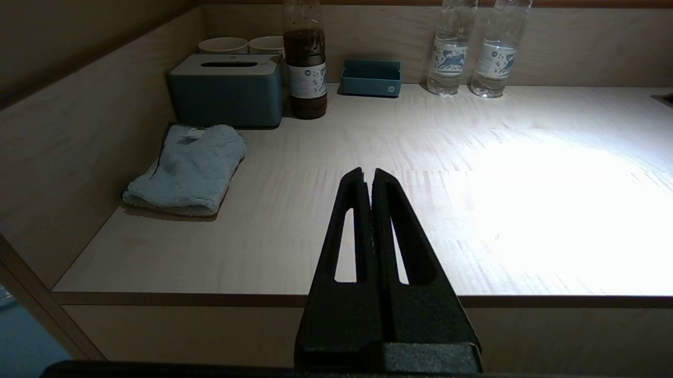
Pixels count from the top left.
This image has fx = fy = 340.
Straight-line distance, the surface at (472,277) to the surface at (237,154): 324 millimetres.
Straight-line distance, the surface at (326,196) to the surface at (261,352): 188 millimetres.
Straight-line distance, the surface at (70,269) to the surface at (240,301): 171 millimetres.
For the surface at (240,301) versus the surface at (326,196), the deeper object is the surface at (326,196).
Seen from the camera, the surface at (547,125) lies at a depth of 575 millimetres.
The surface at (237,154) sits 460 millimetres from the camera.
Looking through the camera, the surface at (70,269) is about 326 millimetres away.
